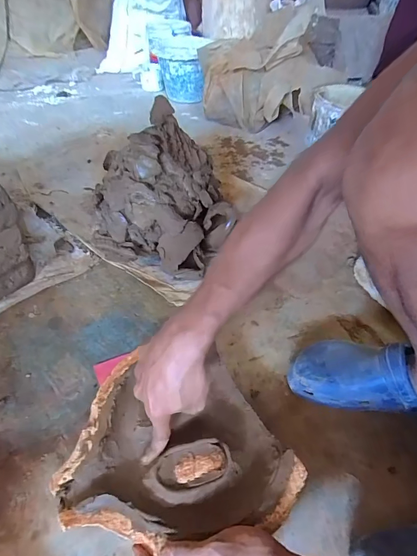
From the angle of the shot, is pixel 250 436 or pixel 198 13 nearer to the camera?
pixel 250 436

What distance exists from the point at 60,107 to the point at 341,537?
1.452 m

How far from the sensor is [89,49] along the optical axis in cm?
168.0

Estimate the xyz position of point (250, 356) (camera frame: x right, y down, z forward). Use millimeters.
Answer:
(70, 133, 541)

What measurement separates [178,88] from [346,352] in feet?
3.774

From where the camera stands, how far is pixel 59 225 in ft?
2.436

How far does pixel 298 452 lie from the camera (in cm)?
43.1

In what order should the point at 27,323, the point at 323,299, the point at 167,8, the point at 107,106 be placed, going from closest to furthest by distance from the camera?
the point at 27,323 → the point at 323,299 → the point at 107,106 → the point at 167,8

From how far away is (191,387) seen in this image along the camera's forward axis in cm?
32.9

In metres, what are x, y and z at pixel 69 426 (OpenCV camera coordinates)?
(-0.199, 0.213, 0.443)

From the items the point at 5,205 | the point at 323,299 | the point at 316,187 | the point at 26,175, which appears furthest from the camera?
the point at 26,175

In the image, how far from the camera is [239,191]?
34.86 inches

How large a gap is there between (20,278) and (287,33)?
2.876 ft

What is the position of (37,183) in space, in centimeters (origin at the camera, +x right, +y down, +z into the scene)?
(-44.2, -23.8, 86.6)

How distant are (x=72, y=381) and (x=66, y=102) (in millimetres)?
1181

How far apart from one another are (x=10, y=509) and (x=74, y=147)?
37.03 inches

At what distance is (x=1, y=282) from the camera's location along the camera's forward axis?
23.11 inches

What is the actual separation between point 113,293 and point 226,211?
0.270 meters

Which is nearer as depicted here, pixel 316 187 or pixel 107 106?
pixel 316 187

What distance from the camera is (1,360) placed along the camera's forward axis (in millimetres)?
505

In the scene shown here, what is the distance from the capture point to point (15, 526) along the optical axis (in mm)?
356

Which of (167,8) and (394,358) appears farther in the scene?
(167,8)

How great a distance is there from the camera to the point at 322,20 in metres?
1.438
